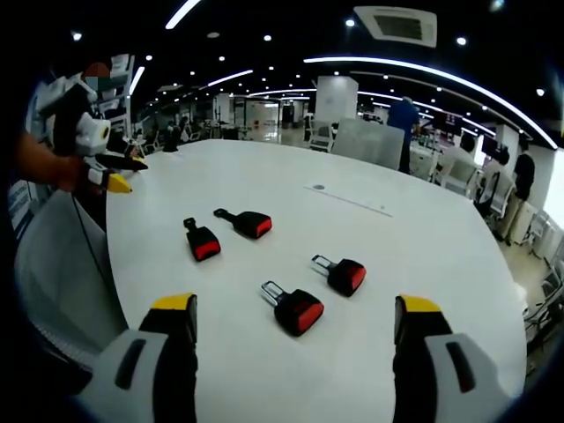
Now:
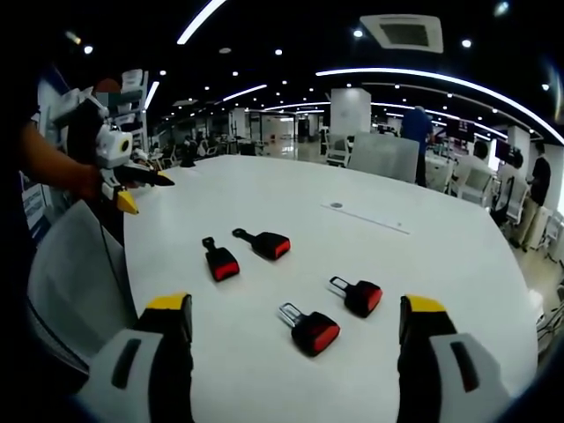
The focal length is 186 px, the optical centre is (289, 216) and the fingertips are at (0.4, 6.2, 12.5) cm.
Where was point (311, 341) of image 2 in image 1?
[294, 320]
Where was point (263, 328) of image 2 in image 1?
[246, 308]
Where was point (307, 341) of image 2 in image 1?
[290, 320]
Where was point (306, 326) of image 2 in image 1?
[289, 304]
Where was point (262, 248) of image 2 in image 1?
[243, 227]
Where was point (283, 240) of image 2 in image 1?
[264, 218]
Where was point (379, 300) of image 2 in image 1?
[363, 278]
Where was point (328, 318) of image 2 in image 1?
[311, 296]
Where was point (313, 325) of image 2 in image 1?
[296, 303]
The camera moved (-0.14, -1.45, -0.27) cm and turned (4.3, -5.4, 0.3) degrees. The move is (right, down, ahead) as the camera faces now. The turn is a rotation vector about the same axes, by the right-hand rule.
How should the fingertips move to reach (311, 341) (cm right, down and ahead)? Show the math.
Same point in image 1: (294, 320)
Lens distortion: too large to triangulate
Depth ~ 17.7 cm
Right of the camera ~ 2.5 cm
Down from the camera ~ 14.3 cm
Offset = (right, down, depth) - fingertips = (2.5, 14.3, 17.7) - (0.4, 6.2, 12.5) = (2.1, 8.1, 5.2) cm
Between the fingers? no
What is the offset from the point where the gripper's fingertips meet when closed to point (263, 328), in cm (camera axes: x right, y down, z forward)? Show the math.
Same point in image 1: (246, 308)
Lens distortion: too large to triangulate
Depth ~ 21.8 cm
Right of the camera ~ -3.4 cm
Down from the camera ~ 15.2 cm
Offset = (right, down, depth) - fingertips = (-3.4, 15.2, 21.8) - (0.4, 6.2, 12.5) = (-3.8, 9.0, 9.3) cm
Between the fingers? no
